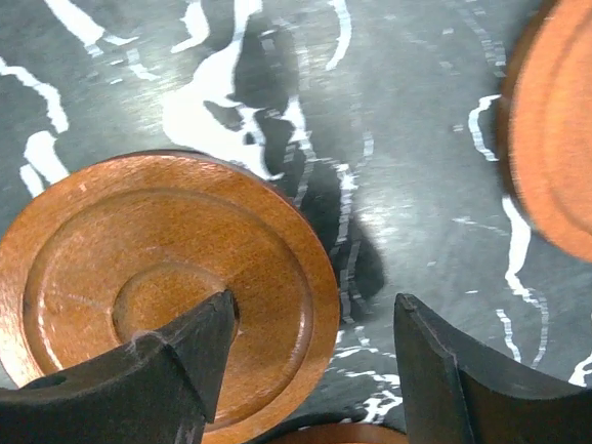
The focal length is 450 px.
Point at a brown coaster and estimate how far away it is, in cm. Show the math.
Location: (159, 230)
Edges: (7, 232), (332, 351)
Span in pixels = √((332 - 7)² + (351 - 232)²) = 346 px
Actual span ≈ 10.9 cm
Distance = focal length × actual span / span in pixels = 450 × 10.9 / 346 = 14.2 cm
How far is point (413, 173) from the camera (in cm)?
15.3
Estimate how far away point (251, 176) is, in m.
0.136
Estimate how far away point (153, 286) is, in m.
0.145
